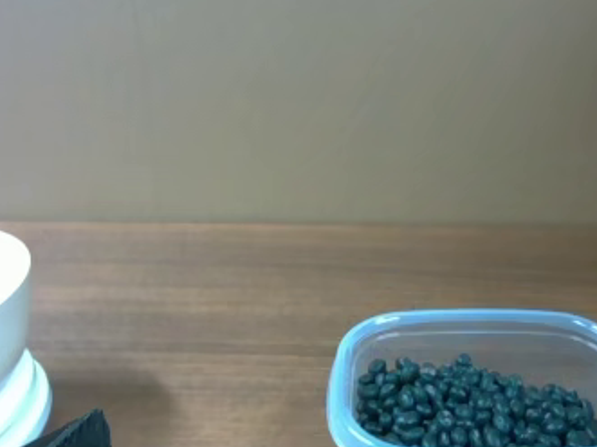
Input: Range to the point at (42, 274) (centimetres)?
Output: 56.1 centimetres
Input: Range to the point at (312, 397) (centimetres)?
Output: 38.5 centimetres
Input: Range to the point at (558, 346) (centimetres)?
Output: 31.8 centimetres
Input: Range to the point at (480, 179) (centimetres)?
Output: 60.5 centimetres
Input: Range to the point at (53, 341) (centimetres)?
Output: 46.3 centimetres
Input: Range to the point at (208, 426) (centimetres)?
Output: 36.8 centimetres
